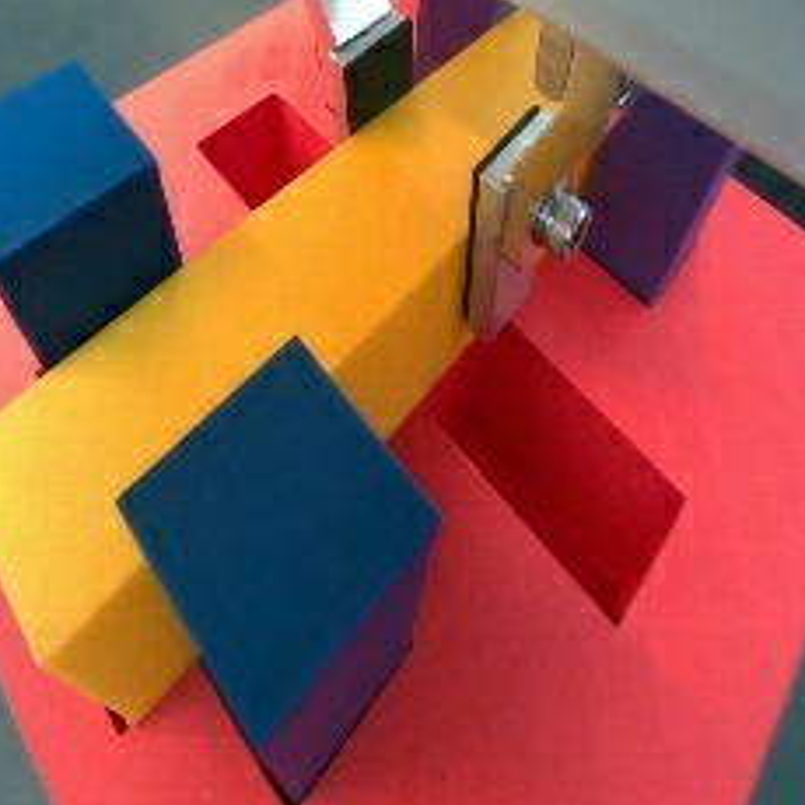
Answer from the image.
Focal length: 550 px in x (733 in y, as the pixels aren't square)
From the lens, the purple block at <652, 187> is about 15 cm away.
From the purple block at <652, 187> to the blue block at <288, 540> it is 12 cm.
